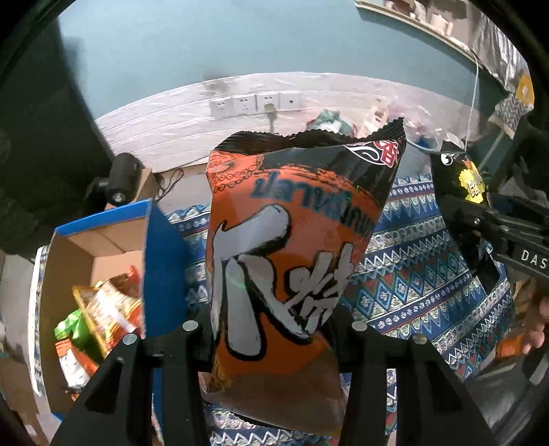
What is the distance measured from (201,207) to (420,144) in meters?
0.771

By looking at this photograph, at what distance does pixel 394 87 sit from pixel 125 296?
100.2 cm

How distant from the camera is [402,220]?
0.323m

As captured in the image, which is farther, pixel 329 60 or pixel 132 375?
pixel 329 60

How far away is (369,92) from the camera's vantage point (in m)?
0.629

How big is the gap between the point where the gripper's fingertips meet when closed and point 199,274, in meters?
0.171

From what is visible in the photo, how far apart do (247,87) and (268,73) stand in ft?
0.289

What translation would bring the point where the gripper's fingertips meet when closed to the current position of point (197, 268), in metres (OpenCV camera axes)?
(-0.103, 0.016, 0.142)

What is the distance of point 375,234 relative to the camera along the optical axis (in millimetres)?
314

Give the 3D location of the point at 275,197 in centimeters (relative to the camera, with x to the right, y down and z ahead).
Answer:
(0.1, -1.0, 6.3)

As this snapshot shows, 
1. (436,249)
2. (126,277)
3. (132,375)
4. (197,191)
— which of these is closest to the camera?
(132,375)

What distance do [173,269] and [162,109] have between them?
2.242 feet

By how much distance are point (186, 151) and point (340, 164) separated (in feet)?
2.913

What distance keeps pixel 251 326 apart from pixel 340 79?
82.4 centimetres

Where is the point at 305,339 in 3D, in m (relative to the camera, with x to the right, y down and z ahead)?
(0.011, 0.036, 0.064)

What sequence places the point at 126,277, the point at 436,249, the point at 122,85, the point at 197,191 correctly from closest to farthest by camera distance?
1. the point at 126,277
2. the point at 436,249
3. the point at 122,85
4. the point at 197,191

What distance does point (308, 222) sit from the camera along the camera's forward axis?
6.3 cm

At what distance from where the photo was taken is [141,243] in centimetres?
27.7

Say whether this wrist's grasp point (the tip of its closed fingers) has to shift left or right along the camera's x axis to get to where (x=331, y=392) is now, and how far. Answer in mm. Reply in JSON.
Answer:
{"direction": "right", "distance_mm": 22}

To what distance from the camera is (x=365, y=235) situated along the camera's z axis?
0.071 meters

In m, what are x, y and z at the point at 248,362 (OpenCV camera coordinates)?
(-0.008, 0.044, 0.060)

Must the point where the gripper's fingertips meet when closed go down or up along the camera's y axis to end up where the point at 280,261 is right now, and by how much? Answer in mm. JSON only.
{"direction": "up", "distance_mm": 26}

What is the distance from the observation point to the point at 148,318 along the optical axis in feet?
0.483

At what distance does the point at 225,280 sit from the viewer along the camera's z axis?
0.066 meters

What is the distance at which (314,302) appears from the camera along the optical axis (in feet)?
0.215

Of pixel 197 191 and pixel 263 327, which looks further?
pixel 197 191

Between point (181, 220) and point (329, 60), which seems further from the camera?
point (329, 60)
